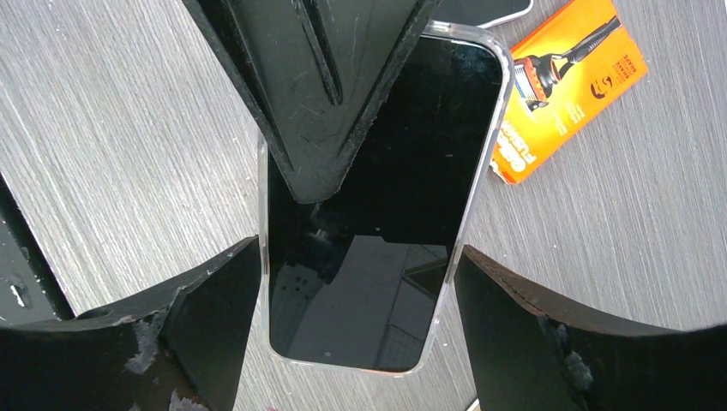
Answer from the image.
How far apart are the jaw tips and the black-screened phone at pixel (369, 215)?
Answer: Around 21 mm, I'd say.
